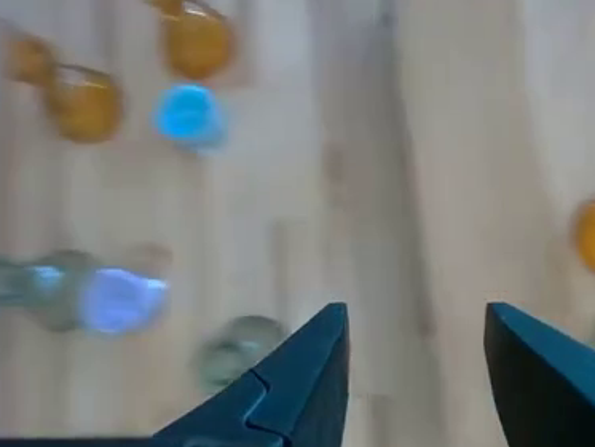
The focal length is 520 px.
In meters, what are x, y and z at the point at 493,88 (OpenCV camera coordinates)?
(0.166, -0.114, 0.422)

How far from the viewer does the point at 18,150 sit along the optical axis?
0.522 metres

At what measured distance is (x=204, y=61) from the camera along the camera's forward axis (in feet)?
1.639

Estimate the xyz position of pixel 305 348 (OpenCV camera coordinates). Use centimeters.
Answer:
(0.2, 2.0, 8.3)

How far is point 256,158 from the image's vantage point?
486 mm

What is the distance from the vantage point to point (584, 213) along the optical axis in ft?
1.252

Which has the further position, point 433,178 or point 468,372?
point 433,178

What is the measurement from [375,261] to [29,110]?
0.352 meters

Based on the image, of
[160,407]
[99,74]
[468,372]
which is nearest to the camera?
[468,372]

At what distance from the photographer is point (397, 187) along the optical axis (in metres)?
0.461

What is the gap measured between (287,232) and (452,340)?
172 millimetres

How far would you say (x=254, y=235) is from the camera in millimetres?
471

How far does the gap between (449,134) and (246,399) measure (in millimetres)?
388

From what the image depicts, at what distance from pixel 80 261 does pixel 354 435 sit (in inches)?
11.02

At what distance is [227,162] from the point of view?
48.9 centimetres

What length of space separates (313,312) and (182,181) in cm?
16.8

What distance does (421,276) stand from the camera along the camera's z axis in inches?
17.38

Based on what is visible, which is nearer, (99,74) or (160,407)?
(160,407)

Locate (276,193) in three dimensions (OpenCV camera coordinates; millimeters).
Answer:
(-16, -26, 476)

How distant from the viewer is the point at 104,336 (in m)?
0.472

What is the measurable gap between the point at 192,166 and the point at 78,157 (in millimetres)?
105

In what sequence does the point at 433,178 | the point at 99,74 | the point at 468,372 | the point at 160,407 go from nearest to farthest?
the point at 468,372, the point at 433,178, the point at 160,407, the point at 99,74
